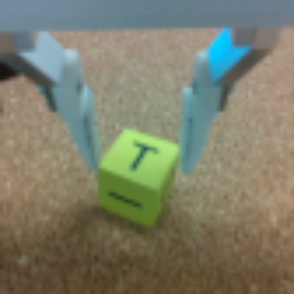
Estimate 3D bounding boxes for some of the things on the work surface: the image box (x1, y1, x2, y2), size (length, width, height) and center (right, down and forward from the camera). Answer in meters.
yellow-green letter cube: [98, 130, 178, 228]; [0.035, 0.033, 0.037]; [-0.004, 0.018, 0.206] m

